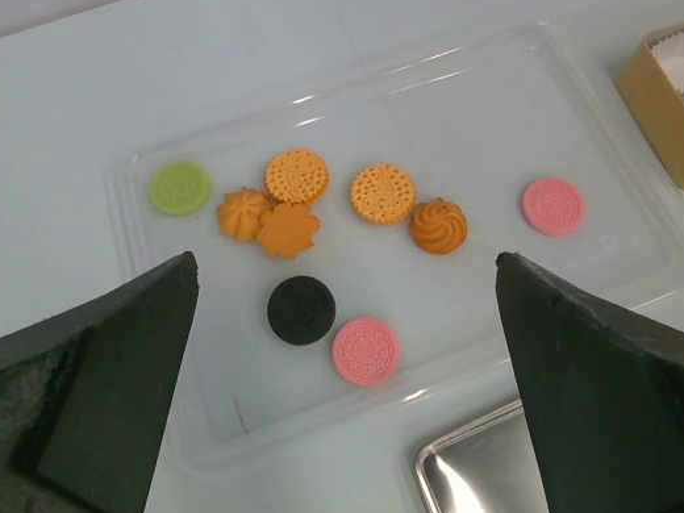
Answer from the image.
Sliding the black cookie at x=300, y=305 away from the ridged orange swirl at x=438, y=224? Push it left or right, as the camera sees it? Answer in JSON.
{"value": "left"}

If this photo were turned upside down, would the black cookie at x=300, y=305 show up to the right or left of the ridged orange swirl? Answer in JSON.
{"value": "right"}

